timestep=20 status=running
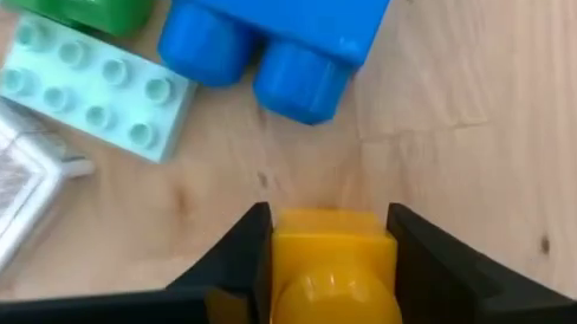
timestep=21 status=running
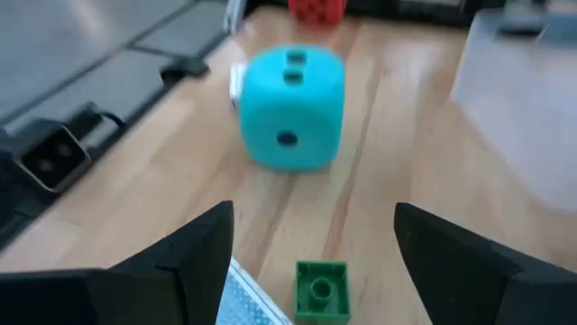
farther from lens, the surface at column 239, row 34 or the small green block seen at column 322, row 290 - The surface at column 239, row 34.
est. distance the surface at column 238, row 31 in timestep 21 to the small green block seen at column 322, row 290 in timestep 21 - 40.3 cm.
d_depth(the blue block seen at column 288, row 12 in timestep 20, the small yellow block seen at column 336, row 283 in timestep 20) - 2.1 cm.
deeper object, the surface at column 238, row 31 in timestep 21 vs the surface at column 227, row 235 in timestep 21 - The surface at column 238, row 31 in timestep 21.
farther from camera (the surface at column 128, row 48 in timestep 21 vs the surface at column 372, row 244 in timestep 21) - The surface at column 128, row 48 in timestep 21.
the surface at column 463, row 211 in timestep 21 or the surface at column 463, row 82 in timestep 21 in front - The surface at column 463, row 211 in timestep 21.
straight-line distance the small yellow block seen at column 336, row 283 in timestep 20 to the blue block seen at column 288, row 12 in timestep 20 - 6.7 cm.
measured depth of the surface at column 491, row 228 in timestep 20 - 12.9 cm.
